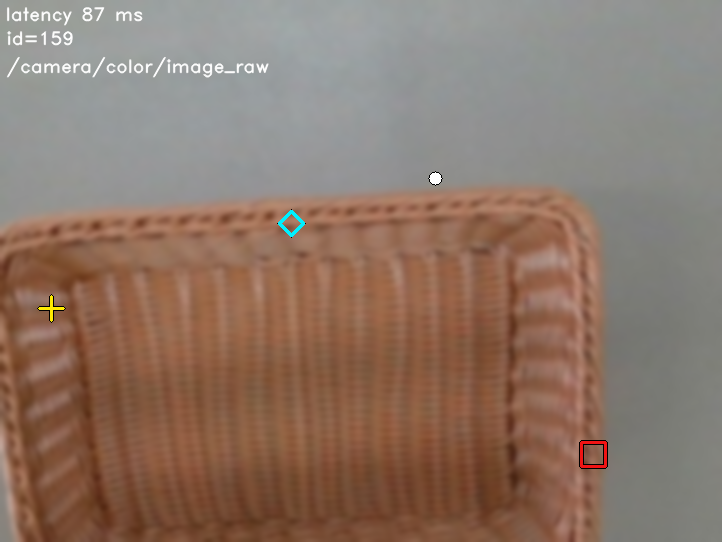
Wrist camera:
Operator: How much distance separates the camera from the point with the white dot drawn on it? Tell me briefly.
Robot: 0.511 m from the camera.
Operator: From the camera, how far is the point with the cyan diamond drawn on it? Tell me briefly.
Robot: 0.446 m, roughly.
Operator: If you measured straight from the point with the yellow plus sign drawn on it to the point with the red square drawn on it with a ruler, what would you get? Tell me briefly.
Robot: Around 0.327 m, point to point.
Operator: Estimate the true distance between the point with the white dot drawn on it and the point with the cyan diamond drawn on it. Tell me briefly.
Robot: Somewhere around 0.109 m.
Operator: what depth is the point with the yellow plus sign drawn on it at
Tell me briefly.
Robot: I'd say 0.480 m.
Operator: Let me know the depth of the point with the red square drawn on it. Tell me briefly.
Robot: 0.464 m from the camera.
